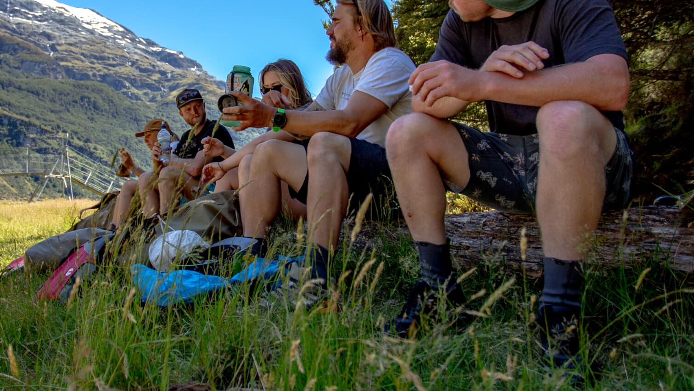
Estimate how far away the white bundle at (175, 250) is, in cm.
270.3
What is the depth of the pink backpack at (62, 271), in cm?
281.2
